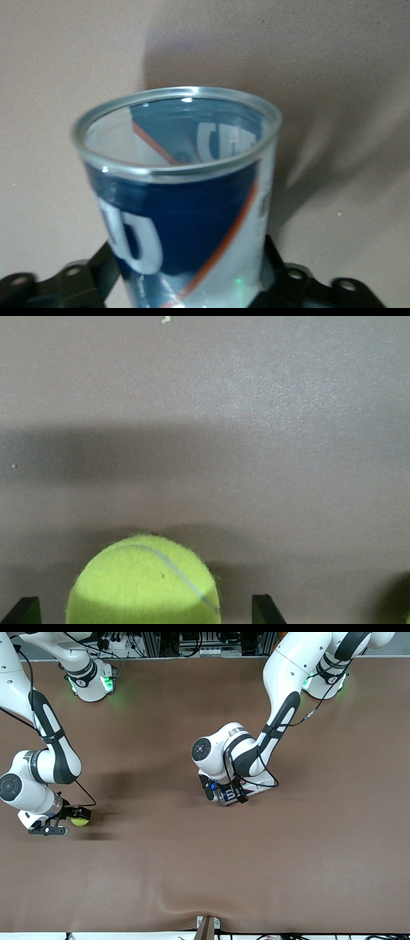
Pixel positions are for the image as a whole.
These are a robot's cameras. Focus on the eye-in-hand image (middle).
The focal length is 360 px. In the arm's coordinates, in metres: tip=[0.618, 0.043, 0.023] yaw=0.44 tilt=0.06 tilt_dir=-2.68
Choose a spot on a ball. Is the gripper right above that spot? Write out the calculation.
Ball: pixel (143, 613)
Where the gripper would land: (146, 603)
Offset right in the picture ≈ 0.003 m
Offset up in the picture ≈ 0.011 m (measured parallel to the ground, though from here the point appears below the landing spot)
Picture right, in the arm's axes = (cos(yaw), sin(yaw)) = (cos(0.44), sin(0.44)) = (0.905, 0.426)
Picture up, in the arm's axes = (-sin(yaw), cos(yaw)) = (-0.426, 0.905)
Move = offset right · picture right + offset up · picture up = 0.003 · (0.905, 0.426) + 0.011 · (-0.426, 0.905) = (-0.002, 0.011) m
New position = tip + move = (0.618, 0.043) + (-0.002, 0.011) = (0.616, 0.054) m
Distance to move = √((-0.002)² + 0.011²) = 0.011 m
Lined up (within 0.02 m)? 0.011 < 0.02, so yes
